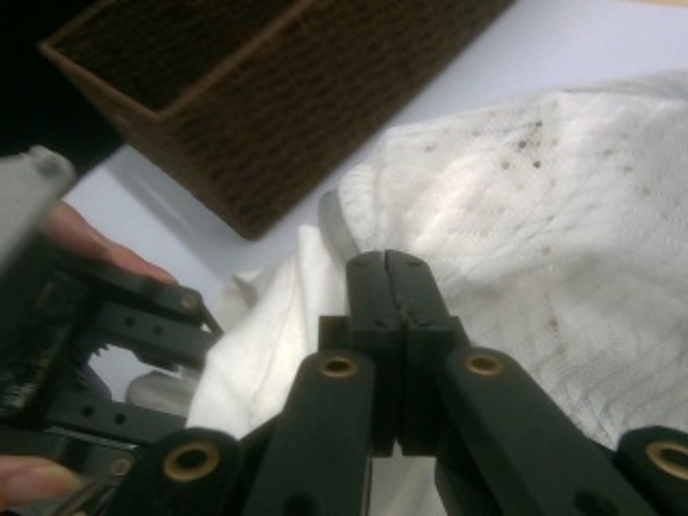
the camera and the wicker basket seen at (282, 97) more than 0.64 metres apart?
no

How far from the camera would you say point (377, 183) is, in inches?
About 6 inches.

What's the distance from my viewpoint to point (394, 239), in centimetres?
Somewhere near 15 centimetres.

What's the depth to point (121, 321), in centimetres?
The camera is 16 centimetres from point (121, 321).

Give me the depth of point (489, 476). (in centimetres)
Depth: 6 centimetres.

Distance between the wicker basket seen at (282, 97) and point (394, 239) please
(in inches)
They're about 8 inches apart.

